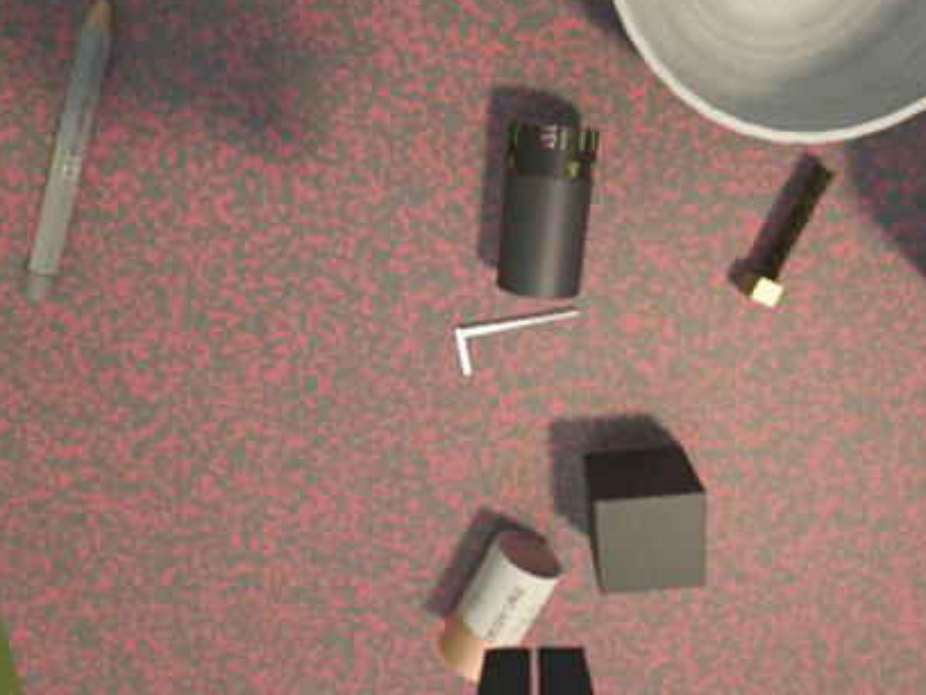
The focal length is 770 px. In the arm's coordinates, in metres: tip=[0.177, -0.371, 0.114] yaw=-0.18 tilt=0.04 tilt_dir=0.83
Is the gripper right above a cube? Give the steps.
Cube: at (645, 521)
Spot straight below the gripper: (515, 347)
Offset right in the picture ≈ 0.049 m
Offset up in the picture ≈ -0.061 m
Picture right, in the arm's axes = (cos(yaw), sin(yaw)) = (cos(-0.18), sin(-0.18)) = (0.984, -0.179)
Picture up, in the arm's axes = (-sin(yaw), cos(yaw)) = (0.179, 0.984)
Move = offset right · picture right + offset up · picture up = 0.049 · (0.984, -0.179) + (-0.061) · (0.179, 0.984) = (0.037, -0.069) m
New position = tip + move = (0.177, -0.371) + (0.037, -0.069) = (0.214, -0.440) m
Length of the move = √(0.037² + (-0.069)²) = 0.078 m
Lined up (within 0.02 m)? 0.078 ≥ 0.02, so no
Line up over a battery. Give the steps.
Battery: at (545, 210)
Spot straight below the gripper: (515, 347)
Offset right in the picture ≈ 0.012 m
Offset up in the picture ≈ 0.060 m
Picture right, in the arm's axes = (cos(yaw), sin(yaw)) = (cos(-0.18), sin(-0.18)) = (0.984, -0.179)
Picture up, in the arm's axes = (-sin(yaw), cos(yaw)) = (0.179, 0.984)
Move = offset right · picture right + offset up · picture up = 0.012 · (0.984, -0.179) + 0.060 · (0.179, 0.984) = (0.023, 0.057) m
New position = tip + move = (0.177, -0.371) + (0.023, 0.057) = (0.200, -0.314) m
Length of the move = √(0.023² + 0.057²) = 0.061 m
Already lined up (within 0.02 m)? 0.061 ≥ 0.02, so no
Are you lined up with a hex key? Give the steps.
Hex key: at (504, 325)
Spot straight below the gripper: (515, 347)
Offset right in the picture ≈ -0.004 m
Offset up in the picture ≈ 0.010 m
Picture right, in the arm's axes = (cos(yaw), sin(yaw)) = (cos(-0.18), sin(-0.18)) = (0.984, -0.179)
Picture up, in the arm's axes = (-sin(yaw), cos(yaw)) = (0.179, 0.984)
Move = offset right · picture right + offset up · picture up = -0.004 · (0.984, -0.179) + 0.010 · (0.179, 0.984) = (-0.002, 0.011) m
New position = tip + move = (0.177, -0.371) + (-0.002, 0.011) = (0.175, -0.360) m
Length of the move = √((-0.002)² + 0.011²) = 0.011 m
Lined up (within 0.02 m)? 0.011 < 0.02, so yes
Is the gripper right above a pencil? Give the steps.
Pencil: at (69, 153)
Spot straight below the gripper: (515, 347)
Offset right in the picture ≈ -0.164 m
Offset up in the picture ≈ 0.084 m
Picture right, in the arm's axes = (cos(yaw), sin(yaw)) = (cos(-0.18), sin(-0.18)) = (0.984, -0.179)
Picture up, in the arm's axes = (-sin(yaw), cos(yaw)) = (0.179, 0.984)
Move = offset right · picture right + offset up · picture up = -0.164 · (0.984, -0.179) + 0.084 · (0.179, 0.984) = (-0.146, 0.112) m
New position = tip + move = (0.177, -0.371) + (-0.146, 0.112) = (0.031, -0.259) m
Length of the move = √((-0.146)² + 0.112²) = 0.184 m
Lined up (within 0.02 m)? 0.184 ≥ 0.02, so no
